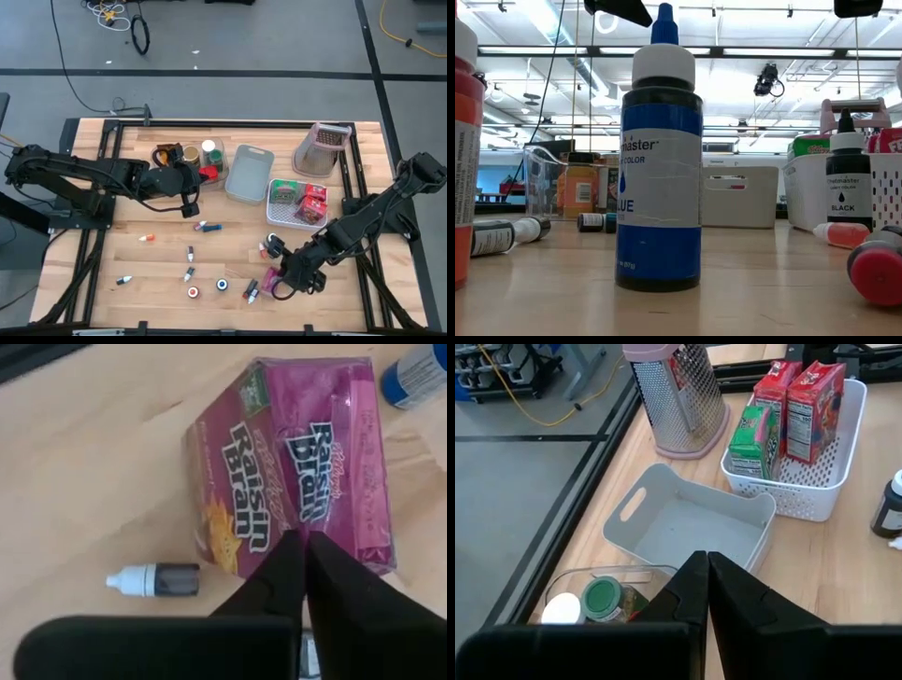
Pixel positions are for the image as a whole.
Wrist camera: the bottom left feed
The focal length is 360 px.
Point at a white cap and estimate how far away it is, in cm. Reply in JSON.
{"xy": [132, 579], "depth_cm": 19.0}
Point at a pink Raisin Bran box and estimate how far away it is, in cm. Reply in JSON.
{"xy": [295, 458], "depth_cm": 10.9}
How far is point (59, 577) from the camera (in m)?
0.194
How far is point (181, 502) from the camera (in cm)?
21.7
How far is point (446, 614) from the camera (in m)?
0.250
